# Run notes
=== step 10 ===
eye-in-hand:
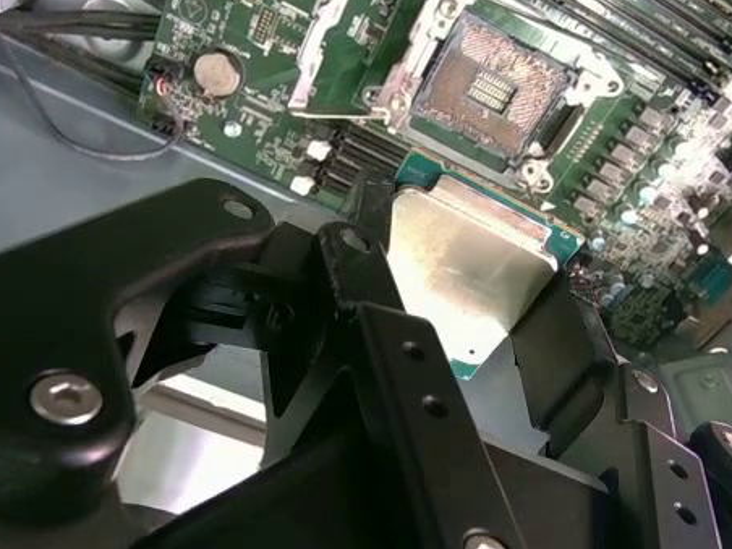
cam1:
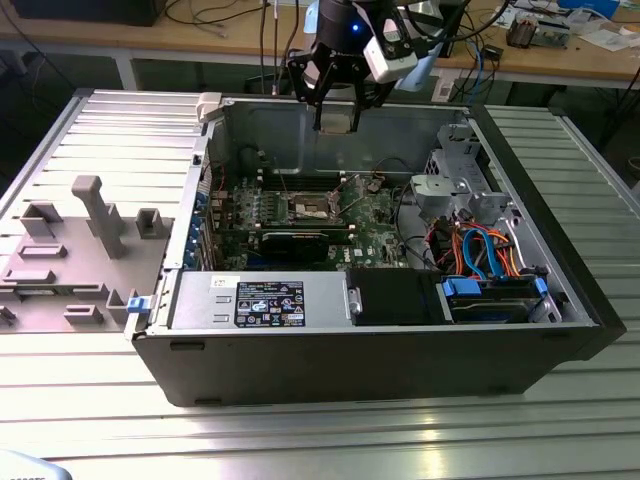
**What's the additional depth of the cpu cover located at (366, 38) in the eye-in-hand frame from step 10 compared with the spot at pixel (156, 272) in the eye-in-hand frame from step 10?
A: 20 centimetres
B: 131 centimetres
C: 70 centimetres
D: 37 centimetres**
A

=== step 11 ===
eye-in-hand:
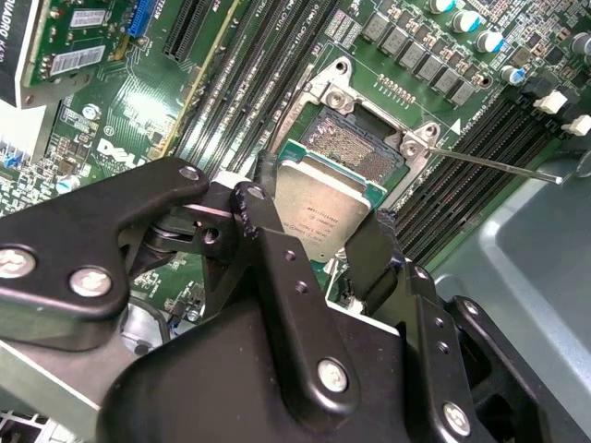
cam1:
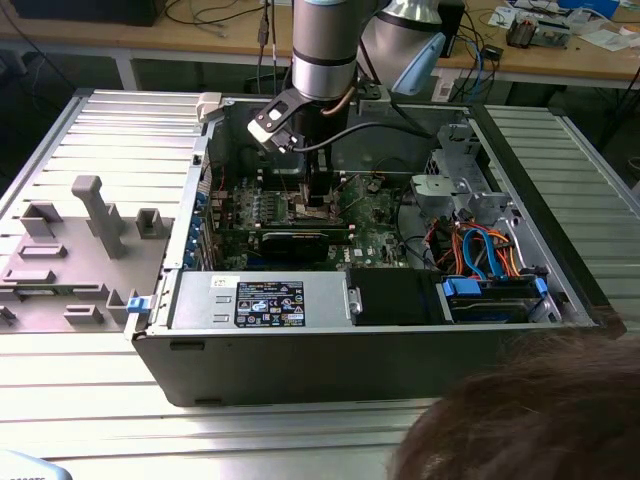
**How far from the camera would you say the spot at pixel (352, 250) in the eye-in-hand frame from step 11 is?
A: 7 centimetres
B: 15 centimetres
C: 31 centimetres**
B

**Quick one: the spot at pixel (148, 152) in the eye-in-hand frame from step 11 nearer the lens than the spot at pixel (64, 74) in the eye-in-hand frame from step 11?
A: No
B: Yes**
A

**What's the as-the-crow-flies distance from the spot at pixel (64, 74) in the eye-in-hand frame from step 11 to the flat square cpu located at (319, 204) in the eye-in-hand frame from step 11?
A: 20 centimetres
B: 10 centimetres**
B

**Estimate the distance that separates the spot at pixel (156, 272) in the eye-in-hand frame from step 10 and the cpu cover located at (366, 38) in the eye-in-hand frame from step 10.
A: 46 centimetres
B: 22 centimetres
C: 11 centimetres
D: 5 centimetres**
B

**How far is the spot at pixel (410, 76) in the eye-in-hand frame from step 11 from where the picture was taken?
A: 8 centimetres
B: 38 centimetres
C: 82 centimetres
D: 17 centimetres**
D

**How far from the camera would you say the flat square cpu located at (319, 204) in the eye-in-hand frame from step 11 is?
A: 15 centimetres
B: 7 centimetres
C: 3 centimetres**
A

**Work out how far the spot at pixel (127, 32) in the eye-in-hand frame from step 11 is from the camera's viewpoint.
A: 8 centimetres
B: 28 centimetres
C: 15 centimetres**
C

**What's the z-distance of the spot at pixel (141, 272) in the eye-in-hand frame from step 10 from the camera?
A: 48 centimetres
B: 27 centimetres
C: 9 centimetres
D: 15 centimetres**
C

